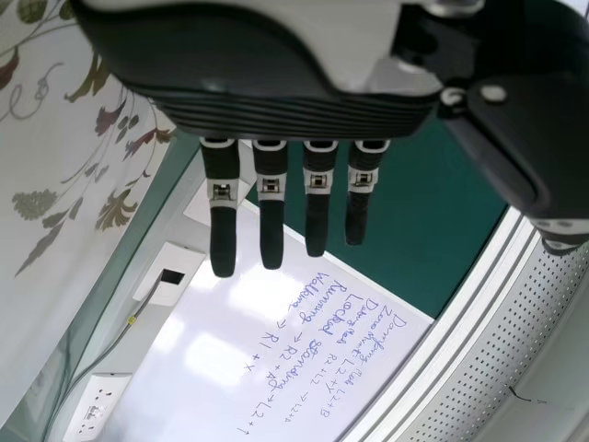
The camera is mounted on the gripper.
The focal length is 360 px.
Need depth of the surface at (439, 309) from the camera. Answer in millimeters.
749 millimeters
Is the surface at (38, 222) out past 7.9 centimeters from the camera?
yes
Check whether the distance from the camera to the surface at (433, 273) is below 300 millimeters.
no
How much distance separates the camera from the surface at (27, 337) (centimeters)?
22.4 centimeters
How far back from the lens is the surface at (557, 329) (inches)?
33.7 inches
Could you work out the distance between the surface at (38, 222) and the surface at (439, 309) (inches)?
30.1 inches
